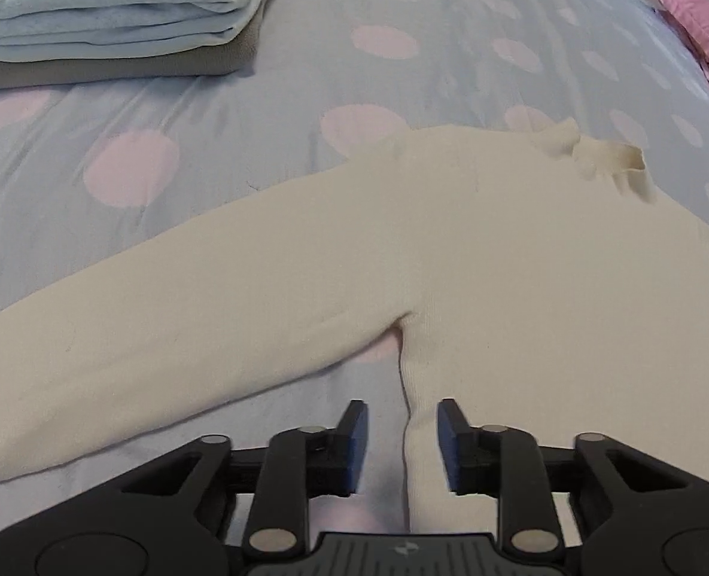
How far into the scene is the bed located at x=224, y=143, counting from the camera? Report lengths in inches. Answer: 11.5
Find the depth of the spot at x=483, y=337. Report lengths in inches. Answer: 10.5
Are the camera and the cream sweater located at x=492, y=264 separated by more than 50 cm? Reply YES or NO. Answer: NO
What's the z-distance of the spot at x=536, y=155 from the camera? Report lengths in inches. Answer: 14.2
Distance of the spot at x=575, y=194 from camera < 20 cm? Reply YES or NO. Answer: NO
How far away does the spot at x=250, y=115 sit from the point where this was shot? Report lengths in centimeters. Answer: 31.1
